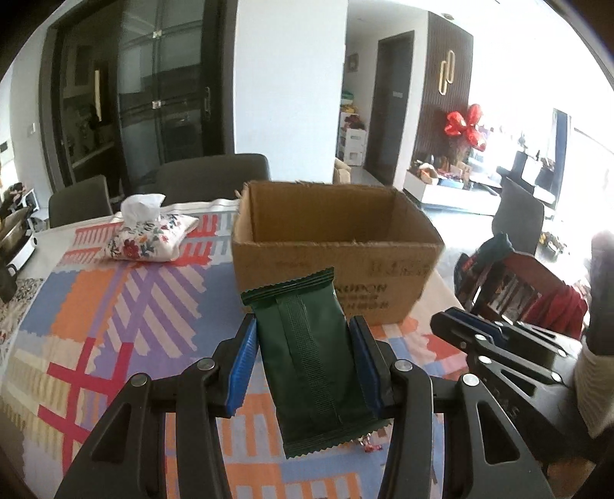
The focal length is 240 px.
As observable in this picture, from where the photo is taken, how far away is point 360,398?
9.6 cm

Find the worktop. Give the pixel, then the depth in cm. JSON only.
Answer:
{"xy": [115, 307], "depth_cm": 30.9}

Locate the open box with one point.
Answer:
[338,265]

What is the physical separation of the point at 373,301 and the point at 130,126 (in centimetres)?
169.0

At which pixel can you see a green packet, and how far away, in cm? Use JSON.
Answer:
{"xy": [313, 357], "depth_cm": 10.6}

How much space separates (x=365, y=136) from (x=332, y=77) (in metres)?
2.400

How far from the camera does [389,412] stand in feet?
0.207

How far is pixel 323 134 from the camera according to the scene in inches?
49.26

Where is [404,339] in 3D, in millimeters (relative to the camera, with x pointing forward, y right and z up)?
(307, 145, -114)

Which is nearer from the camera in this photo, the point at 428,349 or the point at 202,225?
the point at 428,349

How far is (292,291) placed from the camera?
124mm

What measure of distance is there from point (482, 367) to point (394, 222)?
0.307m

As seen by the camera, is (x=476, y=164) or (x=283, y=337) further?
(x=476, y=164)

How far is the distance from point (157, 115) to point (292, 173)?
971mm

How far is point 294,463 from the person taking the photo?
17.8 centimetres

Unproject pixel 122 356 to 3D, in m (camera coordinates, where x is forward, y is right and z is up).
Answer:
(0.246, -0.262, -0.137)

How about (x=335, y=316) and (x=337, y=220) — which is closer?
(x=335, y=316)

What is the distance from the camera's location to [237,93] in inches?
39.51

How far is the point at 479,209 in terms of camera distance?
2269 millimetres

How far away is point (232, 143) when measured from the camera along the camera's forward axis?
1187 millimetres
